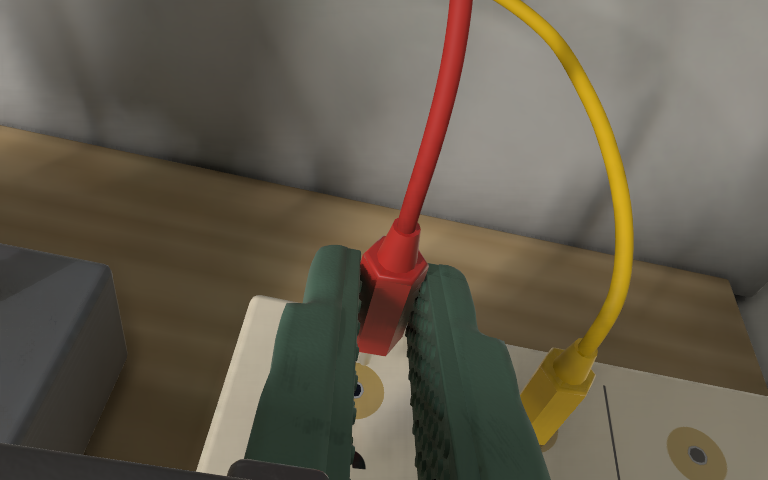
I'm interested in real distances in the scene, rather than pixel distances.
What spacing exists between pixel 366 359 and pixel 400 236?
4.9 cm

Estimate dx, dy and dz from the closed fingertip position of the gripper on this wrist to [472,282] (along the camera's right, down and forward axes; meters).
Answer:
(0.040, 0.007, 0.136)

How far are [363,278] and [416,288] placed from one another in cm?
1.2

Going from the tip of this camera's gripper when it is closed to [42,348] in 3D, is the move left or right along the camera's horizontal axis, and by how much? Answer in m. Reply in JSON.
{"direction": "left", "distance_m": 0.092}

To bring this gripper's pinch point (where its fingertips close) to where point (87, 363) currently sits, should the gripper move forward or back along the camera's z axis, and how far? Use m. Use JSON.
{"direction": "forward", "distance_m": 0.037}

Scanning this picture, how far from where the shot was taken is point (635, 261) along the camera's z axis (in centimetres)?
31.9

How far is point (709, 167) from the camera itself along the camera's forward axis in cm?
27.6

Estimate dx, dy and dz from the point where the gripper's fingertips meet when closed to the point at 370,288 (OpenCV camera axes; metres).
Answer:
(-0.003, -0.002, -0.013)

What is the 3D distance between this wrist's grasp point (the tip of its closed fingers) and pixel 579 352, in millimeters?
50

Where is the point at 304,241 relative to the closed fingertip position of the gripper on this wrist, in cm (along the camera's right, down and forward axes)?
(-3.6, -1.2, 13.3)

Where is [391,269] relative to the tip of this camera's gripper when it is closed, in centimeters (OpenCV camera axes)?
(0.2, -0.6, -1.6)

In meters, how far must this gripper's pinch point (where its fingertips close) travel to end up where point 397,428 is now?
0.046

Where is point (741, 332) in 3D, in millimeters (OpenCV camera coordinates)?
(170, 44, 299)

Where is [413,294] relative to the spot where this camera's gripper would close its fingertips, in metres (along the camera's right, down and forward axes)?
(0.007, 0.000, -0.009)

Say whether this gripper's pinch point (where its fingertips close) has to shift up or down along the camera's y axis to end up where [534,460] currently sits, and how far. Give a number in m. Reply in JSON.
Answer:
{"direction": "down", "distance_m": 0.020}

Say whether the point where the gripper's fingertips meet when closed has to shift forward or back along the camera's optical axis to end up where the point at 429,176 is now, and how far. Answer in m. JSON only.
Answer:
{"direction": "back", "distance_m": 0.031}

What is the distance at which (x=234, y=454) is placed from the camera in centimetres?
16.1

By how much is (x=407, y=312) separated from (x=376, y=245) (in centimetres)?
1.9

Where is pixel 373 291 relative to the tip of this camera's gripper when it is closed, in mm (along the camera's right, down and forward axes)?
(-2, -1, -14)

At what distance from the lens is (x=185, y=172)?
0.300 m
